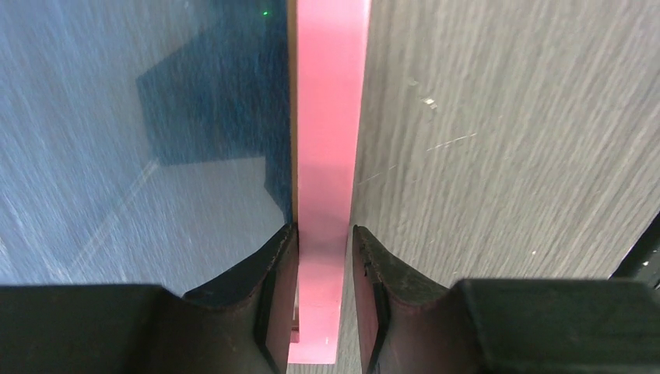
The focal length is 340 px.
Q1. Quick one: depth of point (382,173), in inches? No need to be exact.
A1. Close to 6 inches.

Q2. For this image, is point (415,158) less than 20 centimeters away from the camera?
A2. Yes.

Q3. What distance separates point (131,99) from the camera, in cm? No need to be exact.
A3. It's about 13 centimeters away.

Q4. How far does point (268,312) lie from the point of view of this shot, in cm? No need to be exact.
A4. I'd estimate 7 centimeters.

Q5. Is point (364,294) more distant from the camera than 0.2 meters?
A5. No.

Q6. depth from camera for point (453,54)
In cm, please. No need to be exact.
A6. 12 centimeters from the camera.

